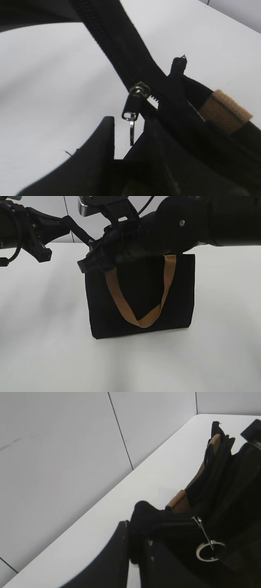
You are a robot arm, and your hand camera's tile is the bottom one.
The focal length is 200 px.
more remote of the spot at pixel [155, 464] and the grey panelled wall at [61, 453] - the spot at pixel [155, 464]
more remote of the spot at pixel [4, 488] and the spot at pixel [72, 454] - the spot at pixel [72, 454]
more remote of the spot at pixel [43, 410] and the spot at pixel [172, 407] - the spot at pixel [172, 407]
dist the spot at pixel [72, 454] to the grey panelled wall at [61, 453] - 1.2 in
